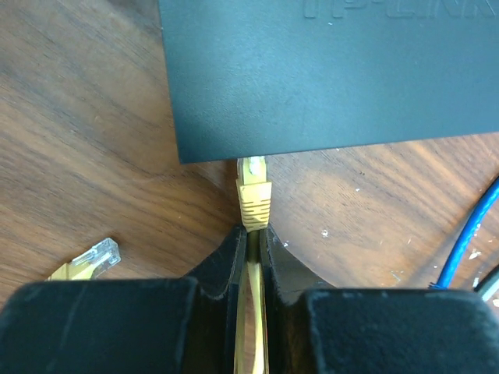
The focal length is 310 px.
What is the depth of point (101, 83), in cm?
11.1
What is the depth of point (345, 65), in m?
0.105
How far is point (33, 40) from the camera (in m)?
0.101
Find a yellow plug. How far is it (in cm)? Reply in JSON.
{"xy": [253, 187], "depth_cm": 12.5}
